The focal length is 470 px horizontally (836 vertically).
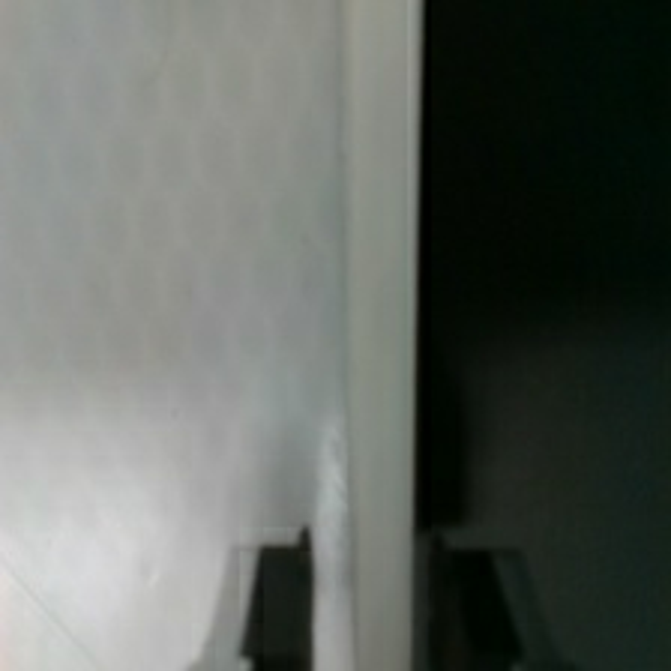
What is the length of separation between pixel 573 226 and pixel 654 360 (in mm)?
23

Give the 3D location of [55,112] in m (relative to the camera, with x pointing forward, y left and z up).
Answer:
(0.070, 0.042, 0.018)

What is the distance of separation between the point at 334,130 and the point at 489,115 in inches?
1.00

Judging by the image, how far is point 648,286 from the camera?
83 mm

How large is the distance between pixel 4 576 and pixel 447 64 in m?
0.093

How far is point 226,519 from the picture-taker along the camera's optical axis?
0.086m

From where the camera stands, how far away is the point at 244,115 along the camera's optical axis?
0.071m

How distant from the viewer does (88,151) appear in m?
0.071

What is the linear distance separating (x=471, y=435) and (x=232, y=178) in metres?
0.048

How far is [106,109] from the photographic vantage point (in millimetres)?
70

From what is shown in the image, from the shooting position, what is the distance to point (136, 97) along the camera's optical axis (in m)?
0.070

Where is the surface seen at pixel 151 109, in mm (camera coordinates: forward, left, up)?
(70, 28, 18)

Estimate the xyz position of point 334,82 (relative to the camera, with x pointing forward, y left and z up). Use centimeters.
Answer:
(6.8, 0.1, 2.0)

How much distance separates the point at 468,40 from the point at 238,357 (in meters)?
0.046

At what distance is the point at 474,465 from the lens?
0.276 ft

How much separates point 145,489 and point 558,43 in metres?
0.080

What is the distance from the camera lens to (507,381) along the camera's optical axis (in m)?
0.085

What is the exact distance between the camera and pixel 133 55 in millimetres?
69
